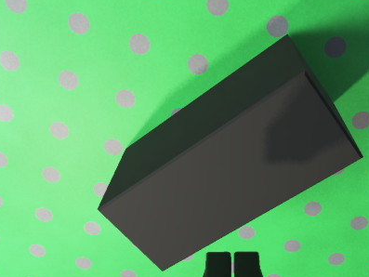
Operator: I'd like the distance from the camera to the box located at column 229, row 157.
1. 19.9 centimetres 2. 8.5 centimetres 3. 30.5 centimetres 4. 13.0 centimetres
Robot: 4. 13.0 centimetres
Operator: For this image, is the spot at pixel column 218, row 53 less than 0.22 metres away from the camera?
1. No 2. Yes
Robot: 2. Yes
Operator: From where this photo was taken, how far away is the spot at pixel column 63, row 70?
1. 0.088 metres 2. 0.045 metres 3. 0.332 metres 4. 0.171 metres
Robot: 4. 0.171 metres
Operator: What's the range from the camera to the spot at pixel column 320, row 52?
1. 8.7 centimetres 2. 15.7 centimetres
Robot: 2. 15.7 centimetres
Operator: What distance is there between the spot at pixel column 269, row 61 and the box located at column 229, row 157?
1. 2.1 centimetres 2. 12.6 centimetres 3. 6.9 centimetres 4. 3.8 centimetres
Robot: 4. 3.8 centimetres
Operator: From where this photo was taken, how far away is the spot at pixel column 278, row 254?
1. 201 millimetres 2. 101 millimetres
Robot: 1. 201 millimetres
